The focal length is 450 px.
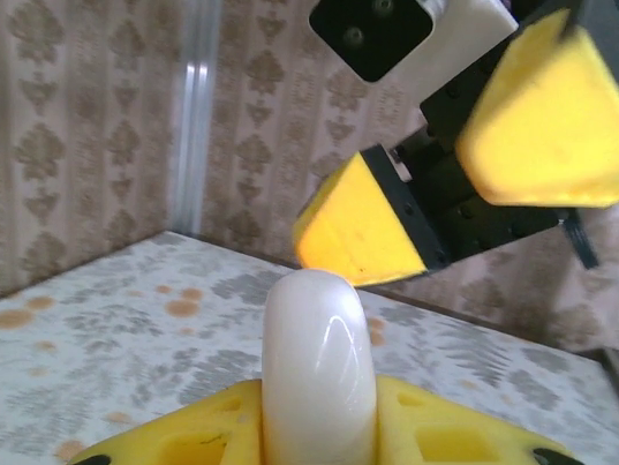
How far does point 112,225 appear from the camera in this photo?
27.02 inches

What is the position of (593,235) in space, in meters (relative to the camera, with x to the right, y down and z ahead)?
(0.405, 0.005, 0.634)

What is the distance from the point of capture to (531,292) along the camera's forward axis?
2.231ft

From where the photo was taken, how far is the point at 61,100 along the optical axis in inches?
21.42

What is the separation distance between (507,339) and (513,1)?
0.53 m

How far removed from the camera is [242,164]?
0.79 metres

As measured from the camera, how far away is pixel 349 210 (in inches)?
6.83

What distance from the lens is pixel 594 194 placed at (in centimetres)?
10.6

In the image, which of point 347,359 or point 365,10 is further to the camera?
point 365,10

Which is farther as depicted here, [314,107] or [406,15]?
[314,107]

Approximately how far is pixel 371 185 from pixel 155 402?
324 mm

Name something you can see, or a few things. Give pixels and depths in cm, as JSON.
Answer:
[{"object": "white charging case", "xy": [319, 353], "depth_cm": 7.3}]

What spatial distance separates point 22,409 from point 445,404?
0.41 m

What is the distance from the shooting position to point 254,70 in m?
0.74

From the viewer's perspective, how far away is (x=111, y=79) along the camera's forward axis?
0.61m

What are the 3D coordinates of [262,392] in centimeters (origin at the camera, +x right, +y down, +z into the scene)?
(-0.8, 2.7, 7.7)

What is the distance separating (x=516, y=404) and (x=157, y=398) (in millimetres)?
382

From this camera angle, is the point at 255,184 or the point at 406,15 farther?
the point at 255,184
